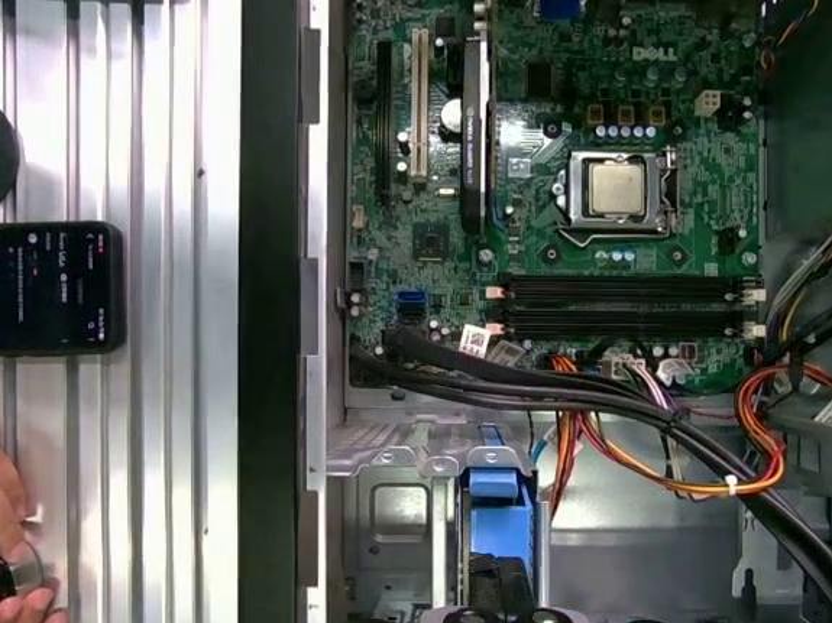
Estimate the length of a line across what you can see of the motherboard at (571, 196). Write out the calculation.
Physical size ≈ 24.3 cm
Endpoints: (350, 196), (758, 196)
Size in the image = 758 − 350 = 408 px
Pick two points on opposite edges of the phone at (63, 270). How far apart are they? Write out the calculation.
Physical size ≈ 8.0 cm
Endpoints: (63, 221), (63, 354)
Size in the image = 354 − 221 = 133 px
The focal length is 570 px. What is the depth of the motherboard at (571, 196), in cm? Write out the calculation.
Depth = focal length × physical size / size in the image = 570 × 24.3 / 408 = 33.9 cm
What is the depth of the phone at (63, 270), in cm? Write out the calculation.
Depth = focal length × physical size / size in the image = 570 × 8.0 / 133 = 34.3 cm
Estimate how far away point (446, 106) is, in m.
0.331
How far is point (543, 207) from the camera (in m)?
0.338
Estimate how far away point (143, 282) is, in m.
0.353
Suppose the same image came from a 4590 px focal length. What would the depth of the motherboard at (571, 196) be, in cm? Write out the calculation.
Depth = focal length × physical size / size in the image = 4590 × 24.3 / 408 = 273.4 cm
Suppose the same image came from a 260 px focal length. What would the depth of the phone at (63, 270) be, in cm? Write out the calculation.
Depth = focal length × physical size / size in the image = 260 × 8.0 / 133 = 15.6 cm
